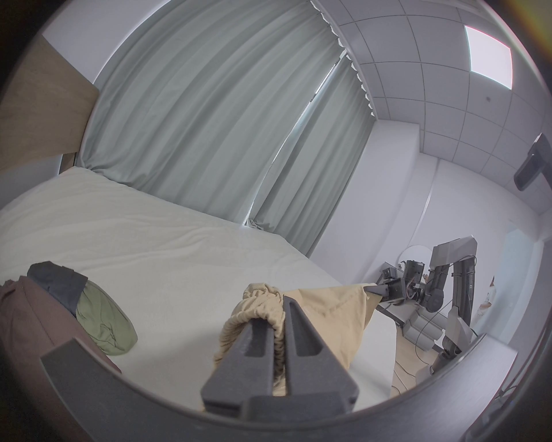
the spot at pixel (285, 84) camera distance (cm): 103.8
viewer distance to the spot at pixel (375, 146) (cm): 201.8
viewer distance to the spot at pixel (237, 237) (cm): 101.4
